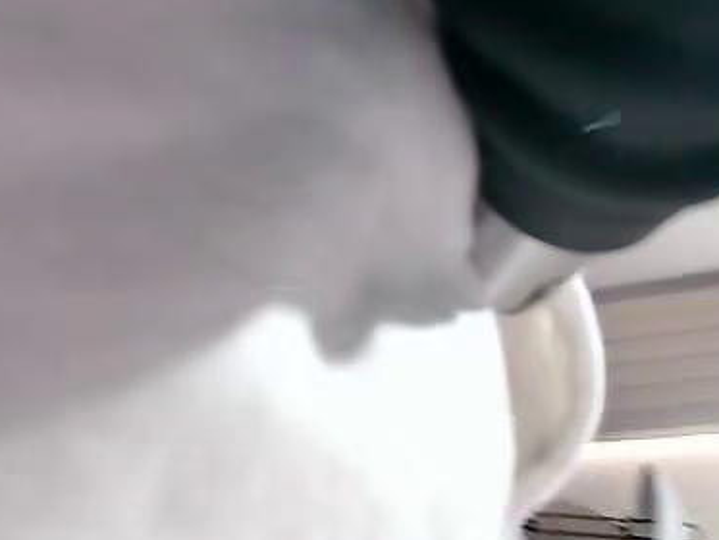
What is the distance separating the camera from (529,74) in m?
0.071

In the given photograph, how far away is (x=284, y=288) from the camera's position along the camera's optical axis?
7.1cm

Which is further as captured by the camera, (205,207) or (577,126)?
(205,207)

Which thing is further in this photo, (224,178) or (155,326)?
(155,326)

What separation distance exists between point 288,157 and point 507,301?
0.045m

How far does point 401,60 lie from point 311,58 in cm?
1.2

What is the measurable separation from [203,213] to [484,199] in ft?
0.151

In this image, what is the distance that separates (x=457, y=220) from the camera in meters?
0.088

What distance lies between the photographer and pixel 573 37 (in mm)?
70

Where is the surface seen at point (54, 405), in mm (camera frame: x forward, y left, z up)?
(85, 44, -20)

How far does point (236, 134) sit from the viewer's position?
0.075 meters

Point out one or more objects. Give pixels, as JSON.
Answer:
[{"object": "white cloth", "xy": [79, 375]}]

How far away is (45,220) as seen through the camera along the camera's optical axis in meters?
0.088

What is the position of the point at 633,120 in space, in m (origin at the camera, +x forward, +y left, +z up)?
(0.070, -0.030, 0.017)

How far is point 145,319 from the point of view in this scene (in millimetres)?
94

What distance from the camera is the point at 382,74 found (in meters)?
0.080

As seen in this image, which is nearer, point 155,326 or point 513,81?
point 513,81

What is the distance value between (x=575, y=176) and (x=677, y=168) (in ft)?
0.036
